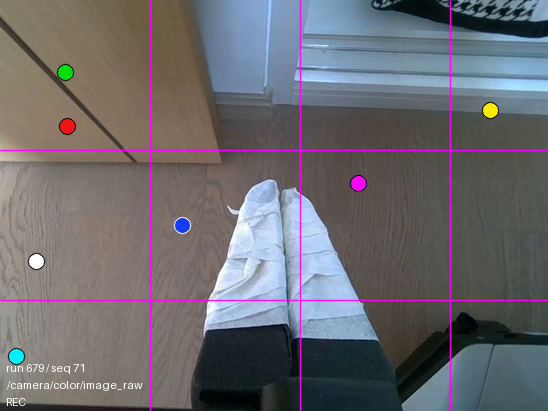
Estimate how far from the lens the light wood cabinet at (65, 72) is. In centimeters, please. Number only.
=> 40.6
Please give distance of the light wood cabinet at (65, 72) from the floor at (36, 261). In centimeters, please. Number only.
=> 42.5
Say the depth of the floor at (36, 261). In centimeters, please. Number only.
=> 67.7
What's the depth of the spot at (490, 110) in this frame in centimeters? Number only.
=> 80.3
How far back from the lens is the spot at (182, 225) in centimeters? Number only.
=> 71.8
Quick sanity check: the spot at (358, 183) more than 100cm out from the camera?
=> No.
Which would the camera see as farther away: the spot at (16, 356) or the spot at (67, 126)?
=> spot at (16, 356)
